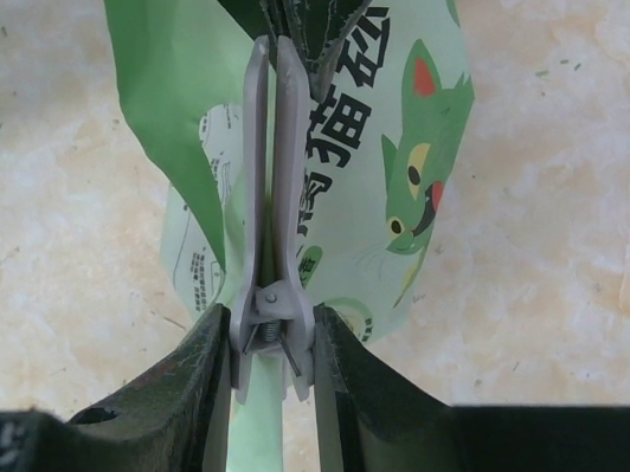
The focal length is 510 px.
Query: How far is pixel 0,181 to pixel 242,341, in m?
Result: Approx. 0.286 m.
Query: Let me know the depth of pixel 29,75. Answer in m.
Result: Approx. 0.332 m.
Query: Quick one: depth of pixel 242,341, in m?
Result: Approx. 0.135 m.
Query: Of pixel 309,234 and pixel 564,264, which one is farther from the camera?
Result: Pixel 564,264.
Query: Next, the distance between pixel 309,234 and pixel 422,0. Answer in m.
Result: Approx. 0.101 m.
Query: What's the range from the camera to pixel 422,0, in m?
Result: Approx. 0.200 m.
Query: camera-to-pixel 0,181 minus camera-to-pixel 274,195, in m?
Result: Approx. 0.204 m.
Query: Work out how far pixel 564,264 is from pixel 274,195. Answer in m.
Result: Approx. 0.314 m.
